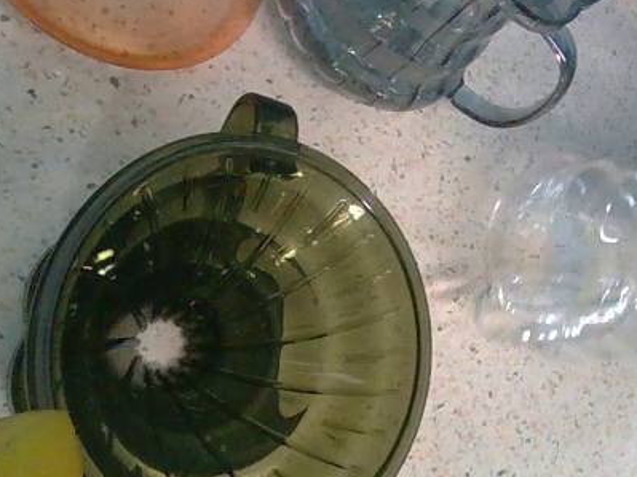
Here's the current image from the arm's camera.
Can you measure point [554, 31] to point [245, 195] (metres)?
Around 0.127 m
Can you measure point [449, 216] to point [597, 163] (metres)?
Around 0.141 m
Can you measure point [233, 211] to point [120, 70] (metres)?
Around 0.089 m
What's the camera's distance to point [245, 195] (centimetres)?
Around 17.3 cm
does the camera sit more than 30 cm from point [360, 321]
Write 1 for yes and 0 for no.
0
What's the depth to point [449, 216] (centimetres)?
Around 30.7 cm
